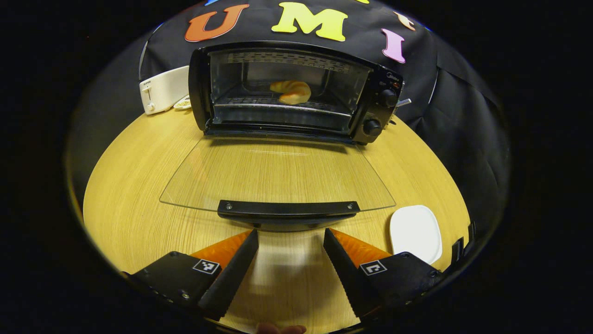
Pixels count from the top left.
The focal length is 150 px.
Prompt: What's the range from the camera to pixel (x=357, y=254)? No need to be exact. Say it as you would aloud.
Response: three inches

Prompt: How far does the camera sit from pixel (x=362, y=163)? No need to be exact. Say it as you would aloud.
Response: nine inches

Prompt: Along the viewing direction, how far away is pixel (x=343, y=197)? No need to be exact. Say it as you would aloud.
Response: seven inches

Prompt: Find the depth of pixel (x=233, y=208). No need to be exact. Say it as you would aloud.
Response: four inches

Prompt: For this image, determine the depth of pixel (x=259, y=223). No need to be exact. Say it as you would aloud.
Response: five inches

